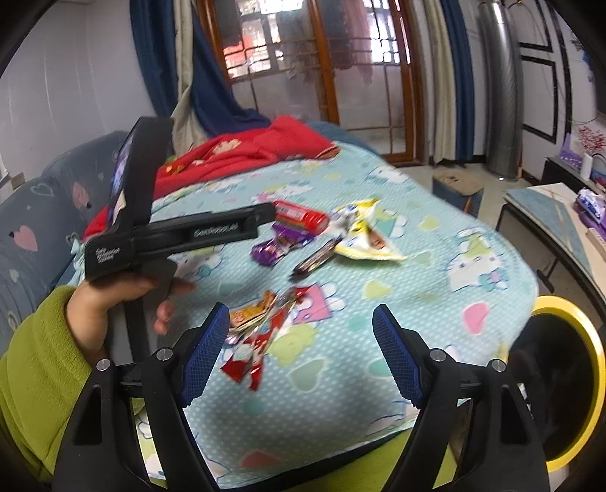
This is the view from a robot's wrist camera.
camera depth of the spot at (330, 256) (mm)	262
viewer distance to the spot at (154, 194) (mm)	517
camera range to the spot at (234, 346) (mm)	195
